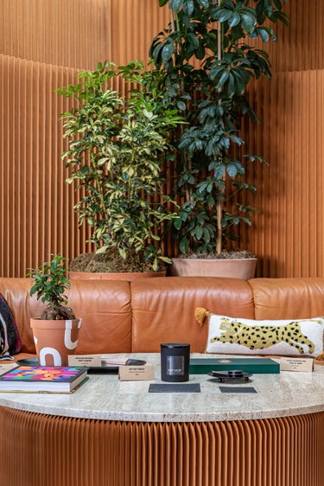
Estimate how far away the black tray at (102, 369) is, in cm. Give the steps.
Endpoints: (17, 363), (145, 363)
Real span: about 39.2 cm
Apparent span = 145 - 17 = 128 px
Focal length: about 640 px
Depth = focal length * real span / apparent span = 640 * 39.2 / 128 = 196.0 cm
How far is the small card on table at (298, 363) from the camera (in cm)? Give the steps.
Endpoints: (279, 364), (313, 365)
Real span: about 11.0 cm
Apparent span = sqrt((313 - 279)^2 + (365 - 364)^2) = 34 px
Depth = focal length * real span / apparent span = 640 * 11.0 / 34 = 207.1 cm
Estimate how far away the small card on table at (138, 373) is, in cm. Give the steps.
Endpoints: (118, 372), (154, 372)
Real span: about 10.6 cm
Apparent span = 154 - 118 = 36 px
Depth = focal length * real span / apparent span = 640 * 10.6 / 36 = 188.4 cm
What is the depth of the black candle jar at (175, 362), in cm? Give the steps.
Endpoints: (175, 343), (175, 382)
Real span: about 11.2 cm
Apparent span = 382 - 343 = 39 px
Depth = focal length * real span / apparent span = 640 * 11.2 / 39 = 183.8 cm
